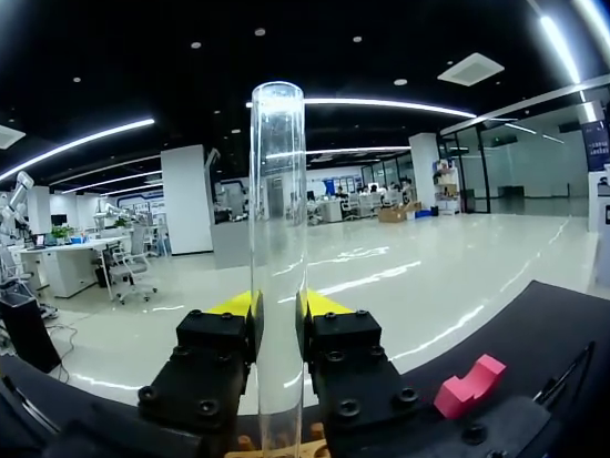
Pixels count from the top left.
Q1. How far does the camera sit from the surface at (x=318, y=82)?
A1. 318cm.

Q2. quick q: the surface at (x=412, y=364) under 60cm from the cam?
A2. No.

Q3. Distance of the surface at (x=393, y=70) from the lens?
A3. 291cm.

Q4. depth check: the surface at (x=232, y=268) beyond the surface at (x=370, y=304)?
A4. Yes.

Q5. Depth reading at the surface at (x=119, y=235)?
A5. 290cm.

